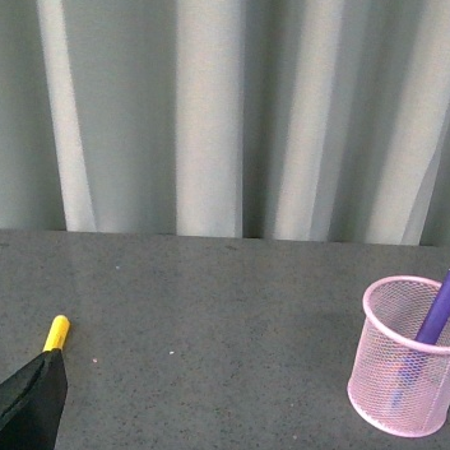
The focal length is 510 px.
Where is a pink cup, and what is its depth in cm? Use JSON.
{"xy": [402, 386], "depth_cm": 37.2}
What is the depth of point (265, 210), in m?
0.683
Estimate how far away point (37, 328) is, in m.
0.493
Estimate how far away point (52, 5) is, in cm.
51.0
